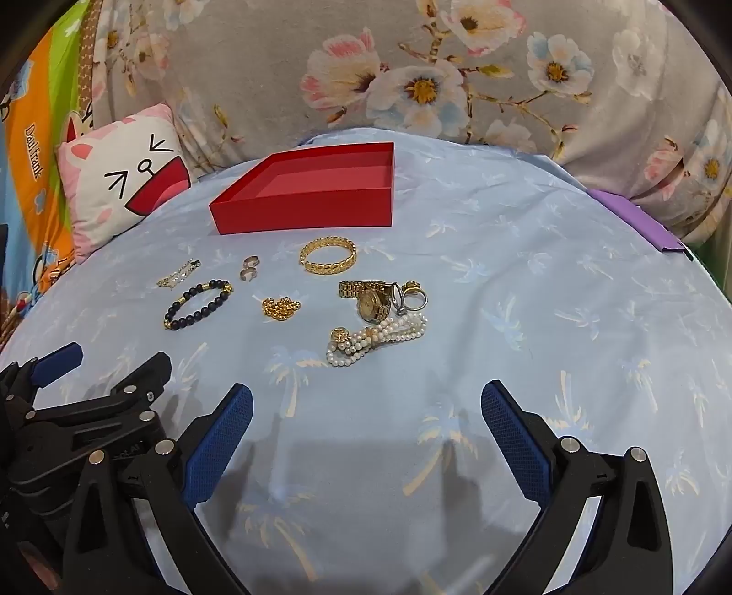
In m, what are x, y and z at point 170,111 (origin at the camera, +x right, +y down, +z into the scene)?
(-0.556, -0.551, 0.503)

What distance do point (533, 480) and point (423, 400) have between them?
0.095 meters

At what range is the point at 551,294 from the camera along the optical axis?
21.9 centimetres

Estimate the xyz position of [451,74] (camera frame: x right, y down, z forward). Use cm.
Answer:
(17.0, -47.6, 41.3)

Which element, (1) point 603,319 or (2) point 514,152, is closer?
(1) point 603,319

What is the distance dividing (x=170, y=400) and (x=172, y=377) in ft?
0.067

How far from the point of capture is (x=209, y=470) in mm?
68

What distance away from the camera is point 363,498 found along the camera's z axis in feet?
0.376

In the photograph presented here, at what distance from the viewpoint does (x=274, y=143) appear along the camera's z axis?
22.98 inches

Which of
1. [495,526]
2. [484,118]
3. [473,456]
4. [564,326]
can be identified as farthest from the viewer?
[484,118]

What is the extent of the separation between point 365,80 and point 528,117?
363 mm

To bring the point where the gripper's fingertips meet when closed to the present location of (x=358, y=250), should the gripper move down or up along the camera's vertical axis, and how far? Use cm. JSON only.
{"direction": "up", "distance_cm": 9.6}

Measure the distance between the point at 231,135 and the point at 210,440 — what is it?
739 mm

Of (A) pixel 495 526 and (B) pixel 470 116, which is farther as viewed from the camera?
(B) pixel 470 116

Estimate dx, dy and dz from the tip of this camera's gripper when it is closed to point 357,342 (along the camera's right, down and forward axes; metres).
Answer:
(-0.008, -0.014, 0.052)

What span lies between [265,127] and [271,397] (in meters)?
0.651

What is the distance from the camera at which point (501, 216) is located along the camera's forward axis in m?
0.340

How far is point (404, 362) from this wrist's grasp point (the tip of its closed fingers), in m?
0.053

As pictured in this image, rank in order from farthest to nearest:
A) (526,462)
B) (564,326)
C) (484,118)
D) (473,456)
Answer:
(484,118)
(564,326)
(473,456)
(526,462)

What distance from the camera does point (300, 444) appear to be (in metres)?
0.138

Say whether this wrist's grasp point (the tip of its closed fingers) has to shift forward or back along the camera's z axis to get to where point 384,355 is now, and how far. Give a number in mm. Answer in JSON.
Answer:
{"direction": "forward", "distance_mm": 53}

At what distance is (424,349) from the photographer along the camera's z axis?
18.4 cm

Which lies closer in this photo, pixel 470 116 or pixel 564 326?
pixel 564 326

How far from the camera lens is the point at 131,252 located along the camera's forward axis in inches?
14.03

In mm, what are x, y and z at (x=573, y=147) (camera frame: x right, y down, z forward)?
(469, -365, 438)

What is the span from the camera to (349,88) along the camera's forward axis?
469 mm

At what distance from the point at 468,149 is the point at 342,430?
56.3 centimetres
